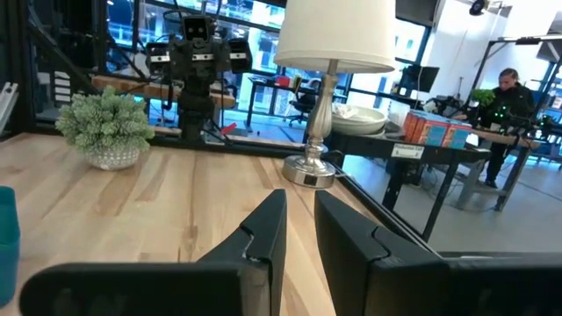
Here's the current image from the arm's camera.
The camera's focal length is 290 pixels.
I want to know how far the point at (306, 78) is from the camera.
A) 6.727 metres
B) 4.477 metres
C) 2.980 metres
B)
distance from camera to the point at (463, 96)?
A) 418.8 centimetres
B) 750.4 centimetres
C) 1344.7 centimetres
A)
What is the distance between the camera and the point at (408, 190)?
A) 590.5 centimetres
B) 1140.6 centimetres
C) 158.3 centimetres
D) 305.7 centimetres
D)
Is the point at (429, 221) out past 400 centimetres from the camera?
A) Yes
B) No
B)
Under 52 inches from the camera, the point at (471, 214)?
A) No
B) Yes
A)
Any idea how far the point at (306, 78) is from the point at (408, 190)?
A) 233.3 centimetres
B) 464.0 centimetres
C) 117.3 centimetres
A)
